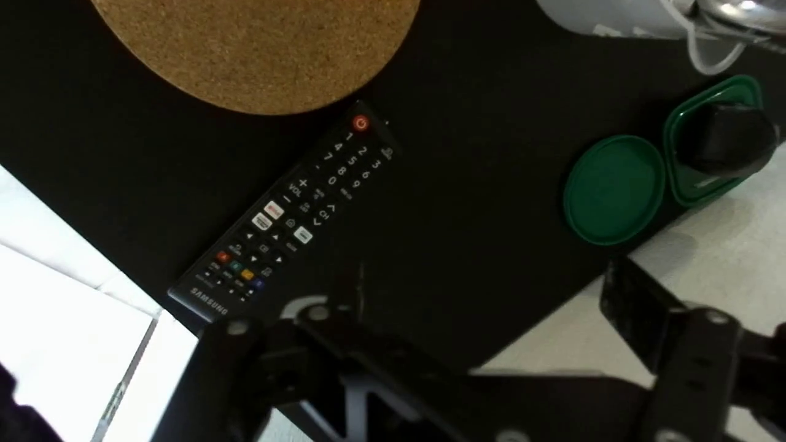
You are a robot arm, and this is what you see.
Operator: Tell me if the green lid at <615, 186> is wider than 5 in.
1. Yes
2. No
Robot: 2. No
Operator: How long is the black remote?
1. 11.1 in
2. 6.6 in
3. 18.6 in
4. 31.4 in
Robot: 2. 6.6 in
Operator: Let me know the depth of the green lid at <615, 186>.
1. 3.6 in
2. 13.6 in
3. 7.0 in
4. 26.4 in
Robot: 2. 13.6 in
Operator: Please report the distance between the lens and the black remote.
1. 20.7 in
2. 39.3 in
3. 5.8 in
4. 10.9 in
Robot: 4. 10.9 in
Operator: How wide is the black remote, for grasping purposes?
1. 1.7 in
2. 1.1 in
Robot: 1. 1.7 in
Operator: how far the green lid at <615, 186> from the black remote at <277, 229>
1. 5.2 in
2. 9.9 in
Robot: 2. 9.9 in
